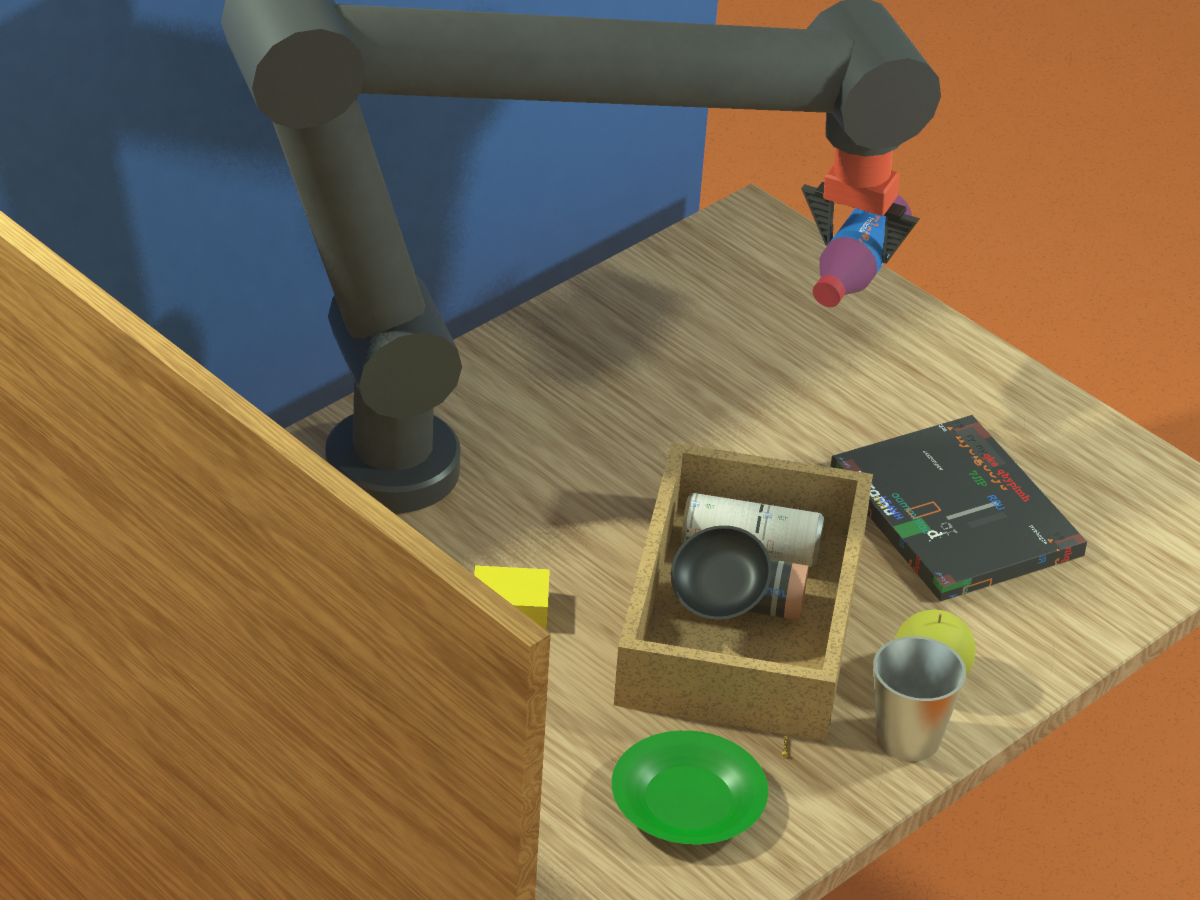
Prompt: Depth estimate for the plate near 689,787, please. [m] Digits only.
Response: 2.81

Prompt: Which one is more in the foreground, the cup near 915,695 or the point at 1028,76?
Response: cup near 915,695

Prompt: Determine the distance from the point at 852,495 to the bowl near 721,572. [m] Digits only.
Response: 0.18

